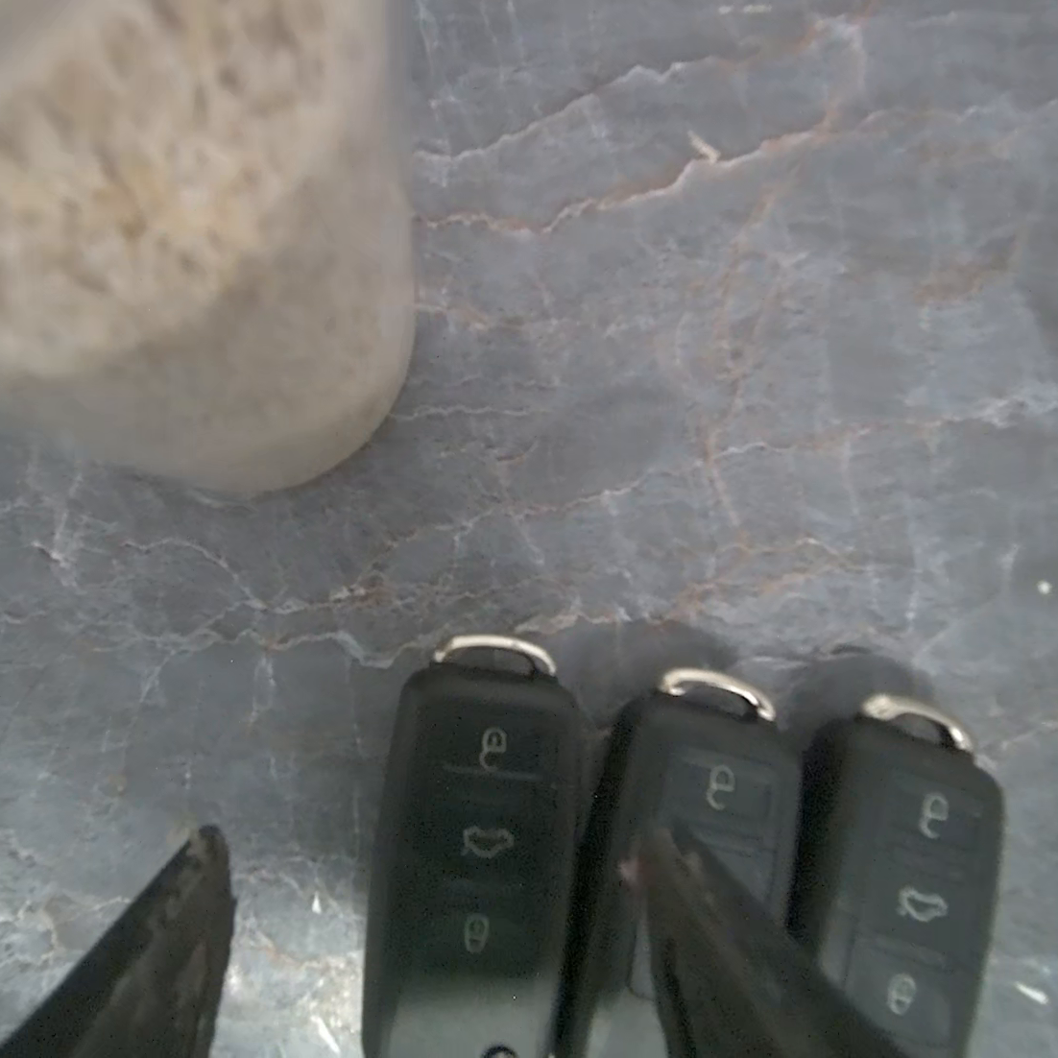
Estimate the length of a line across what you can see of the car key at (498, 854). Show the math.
Real size ≈ 3.3 cm
Opposite edges: (376, 839), (574, 864)
Apparent size = √((574 - 376)² + (864 - 839)²) = 200 px
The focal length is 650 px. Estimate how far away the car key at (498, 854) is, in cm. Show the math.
Distance = focal length · real size / apparent size = 650 · 3.3 / 200 = 10.7 cm
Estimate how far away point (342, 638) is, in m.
0.124
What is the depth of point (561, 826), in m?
0.107
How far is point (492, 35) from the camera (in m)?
0.135
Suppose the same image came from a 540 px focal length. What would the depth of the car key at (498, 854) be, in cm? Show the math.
Distance = focal length · real size / apparent size = 540 · 3.3 / 200 = 8.9 cm
